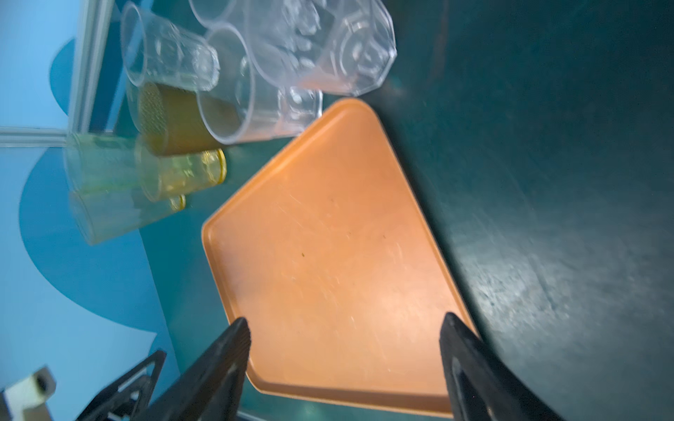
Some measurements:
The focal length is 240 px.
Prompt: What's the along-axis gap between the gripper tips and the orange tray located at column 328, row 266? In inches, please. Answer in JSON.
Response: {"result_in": 5.6}

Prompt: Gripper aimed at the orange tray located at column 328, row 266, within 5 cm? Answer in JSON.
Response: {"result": false}

